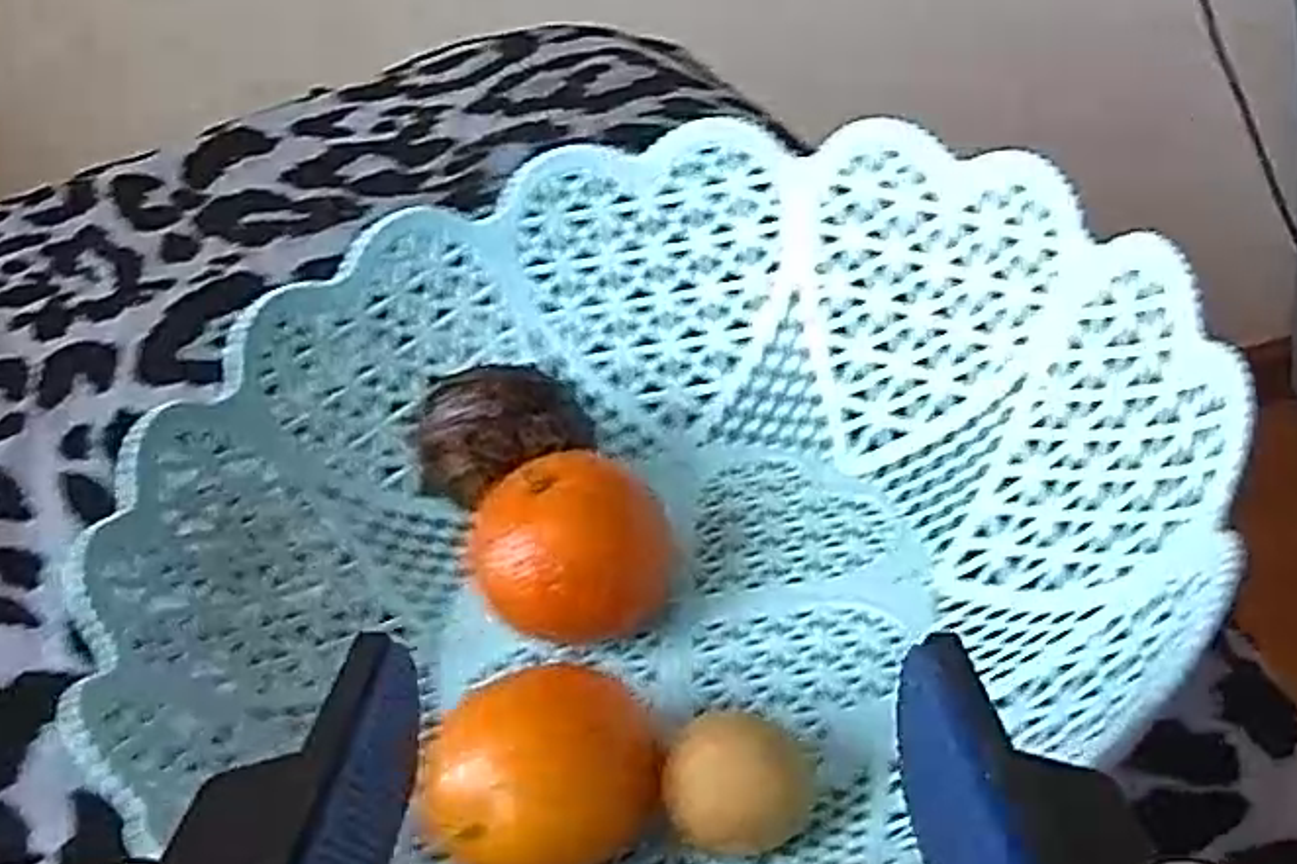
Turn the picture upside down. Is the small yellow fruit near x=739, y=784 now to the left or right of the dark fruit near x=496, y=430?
left
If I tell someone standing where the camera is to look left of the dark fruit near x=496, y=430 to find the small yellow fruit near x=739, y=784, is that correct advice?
no
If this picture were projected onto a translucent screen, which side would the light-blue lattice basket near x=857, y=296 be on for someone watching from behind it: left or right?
left
